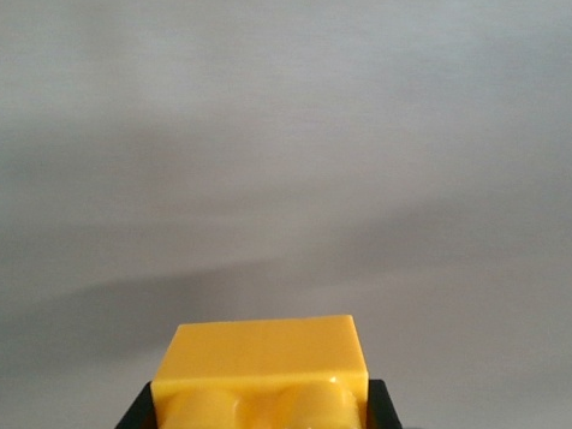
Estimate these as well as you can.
- depth at point (109, 127): 245 mm
- direct distance point (129, 362)–point (100, 231): 83 mm
- viewer distance to point (109, 364): 277 mm
- which farther point (129, 362) vs point (67, 120): Point (129, 362)
- estimated depth of point (160, 268): 268 mm
